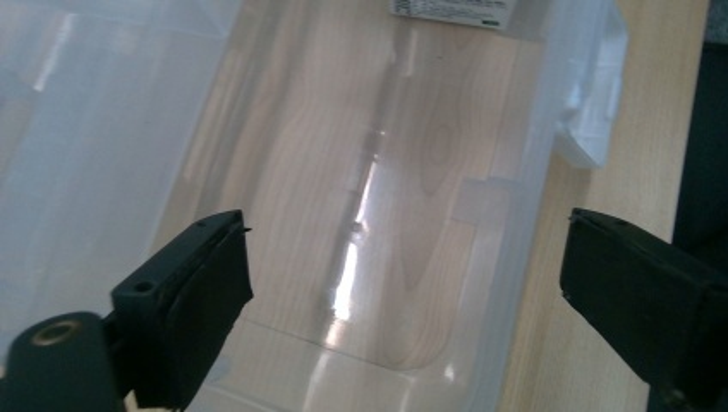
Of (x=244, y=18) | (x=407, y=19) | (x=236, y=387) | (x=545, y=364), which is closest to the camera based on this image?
(x=545, y=364)

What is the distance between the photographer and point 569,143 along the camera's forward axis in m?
0.16

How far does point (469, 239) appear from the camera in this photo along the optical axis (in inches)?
8.41

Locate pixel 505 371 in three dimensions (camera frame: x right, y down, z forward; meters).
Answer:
(0.076, 0.089, 0.197)

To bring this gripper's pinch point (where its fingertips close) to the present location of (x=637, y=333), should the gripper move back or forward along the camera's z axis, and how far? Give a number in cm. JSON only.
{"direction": "back", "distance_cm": 4.0}

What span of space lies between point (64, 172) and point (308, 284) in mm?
200

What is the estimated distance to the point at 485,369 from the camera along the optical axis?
0.20 meters

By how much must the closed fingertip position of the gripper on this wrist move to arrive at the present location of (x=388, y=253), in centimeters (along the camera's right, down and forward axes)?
(0.5, 2.2, 10.7)

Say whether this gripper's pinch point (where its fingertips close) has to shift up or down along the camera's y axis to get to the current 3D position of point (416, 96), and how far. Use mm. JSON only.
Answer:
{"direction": "up", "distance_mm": 75}

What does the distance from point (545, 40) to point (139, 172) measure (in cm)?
28.1

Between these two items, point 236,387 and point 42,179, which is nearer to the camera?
point 236,387

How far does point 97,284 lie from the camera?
0.803 feet

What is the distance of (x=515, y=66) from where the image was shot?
23.0cm

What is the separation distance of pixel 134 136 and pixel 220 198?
85 millimetres

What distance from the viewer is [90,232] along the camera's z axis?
0.829 feet

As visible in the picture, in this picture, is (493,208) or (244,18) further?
(244,18)

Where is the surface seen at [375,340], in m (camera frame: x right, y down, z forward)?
(0.007, 0.077, 0.211)

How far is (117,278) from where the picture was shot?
243 millimetres

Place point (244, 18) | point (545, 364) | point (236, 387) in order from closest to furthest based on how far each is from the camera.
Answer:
point (545, 364), point (236, 387), point (244, 18)

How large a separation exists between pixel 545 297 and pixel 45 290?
0.32 m

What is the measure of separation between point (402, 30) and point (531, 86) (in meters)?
0.09

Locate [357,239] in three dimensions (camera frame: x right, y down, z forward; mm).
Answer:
(-3, 21, 224)

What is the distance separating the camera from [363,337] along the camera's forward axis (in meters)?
0.21

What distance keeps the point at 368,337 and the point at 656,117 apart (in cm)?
20.6

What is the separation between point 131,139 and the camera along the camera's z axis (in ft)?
0.86

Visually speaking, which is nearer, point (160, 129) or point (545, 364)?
point (545, 364)

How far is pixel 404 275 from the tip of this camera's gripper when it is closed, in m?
0.11
